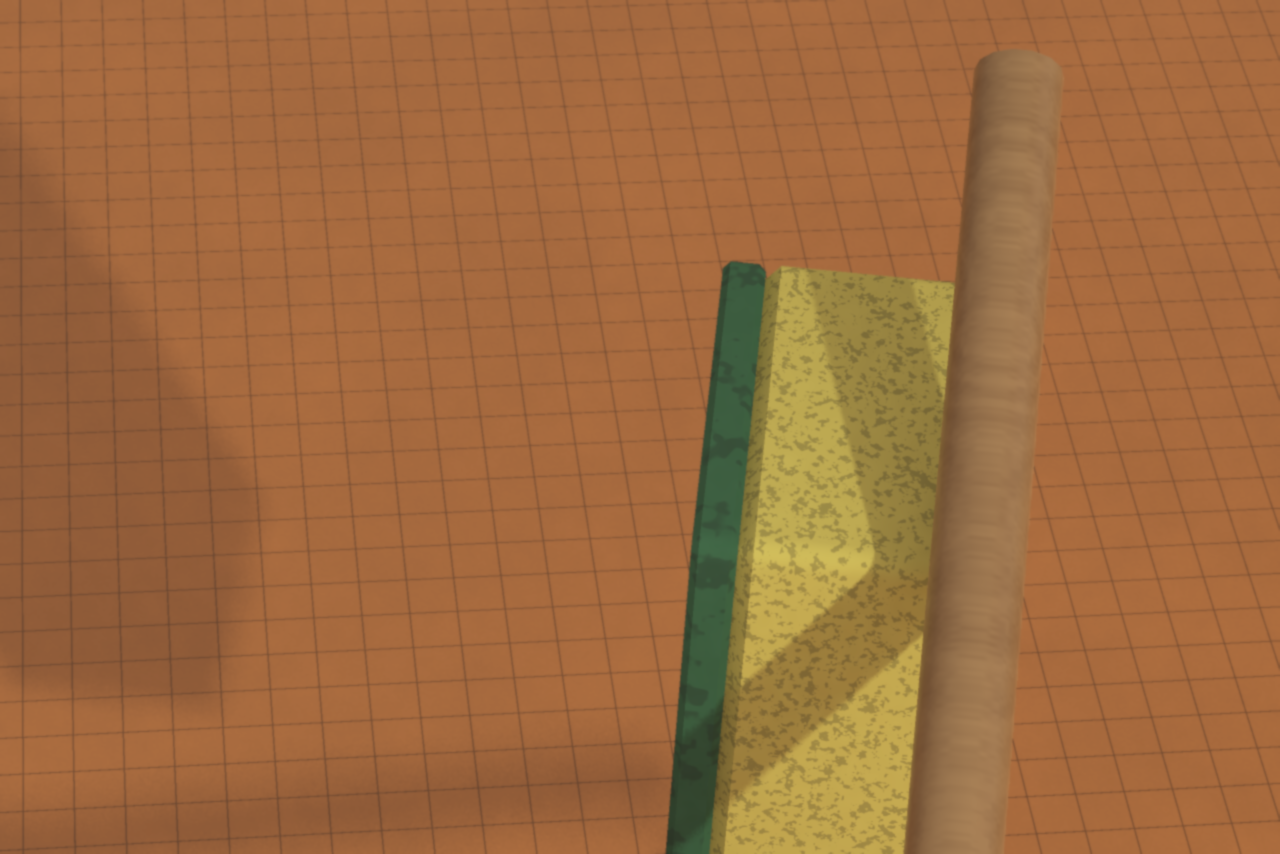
### What's the z-distance of the sponge at (809, 563) from the camera? [mm] Leave out the unit.
504

### what is distance of the spot at (645, 763) to the camera
[mm] Leave out the unit.
814

### 210 millimetres: is the spot at (1031, 223) farther than that from the camera? Yes or no?
Yes

